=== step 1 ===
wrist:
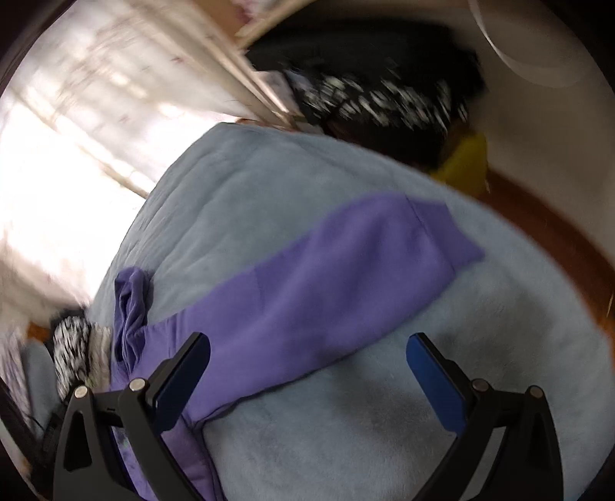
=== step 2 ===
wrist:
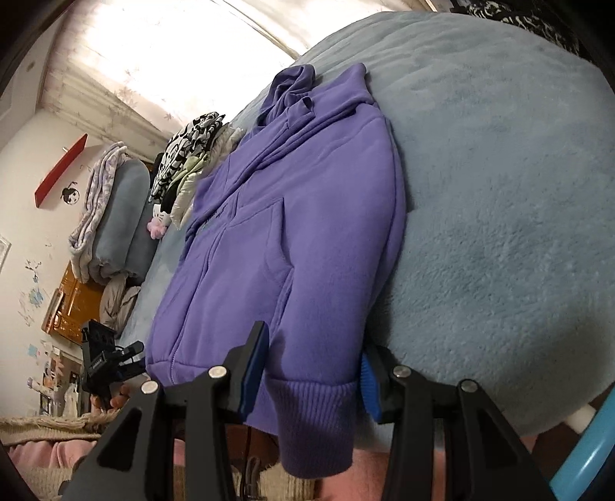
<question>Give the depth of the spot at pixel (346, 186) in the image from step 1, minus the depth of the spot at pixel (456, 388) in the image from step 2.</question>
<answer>0.200 m</answer>
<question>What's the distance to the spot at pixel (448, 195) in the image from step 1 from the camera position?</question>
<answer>0.208 m</answer>
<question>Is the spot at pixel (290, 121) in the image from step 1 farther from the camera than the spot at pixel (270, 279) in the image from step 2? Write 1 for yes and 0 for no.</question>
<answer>1</answer>
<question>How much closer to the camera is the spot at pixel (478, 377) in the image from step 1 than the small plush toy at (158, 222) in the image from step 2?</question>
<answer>0.846 m</answer>
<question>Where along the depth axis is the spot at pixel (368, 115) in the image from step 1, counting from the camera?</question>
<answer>0.445 m</answer>
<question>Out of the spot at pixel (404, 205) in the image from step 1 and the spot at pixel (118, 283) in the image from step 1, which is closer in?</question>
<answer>the spot at pixel (404, 205) in the image from step 1</answer>
